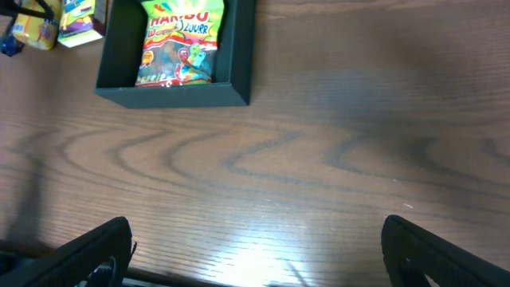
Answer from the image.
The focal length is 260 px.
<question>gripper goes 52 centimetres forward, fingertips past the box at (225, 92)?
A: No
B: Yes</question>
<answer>B: Yes</answer>
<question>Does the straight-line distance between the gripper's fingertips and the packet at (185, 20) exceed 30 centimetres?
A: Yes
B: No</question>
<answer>A: Yes</answer>
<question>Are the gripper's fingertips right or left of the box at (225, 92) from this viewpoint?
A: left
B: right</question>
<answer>B: right</answer>
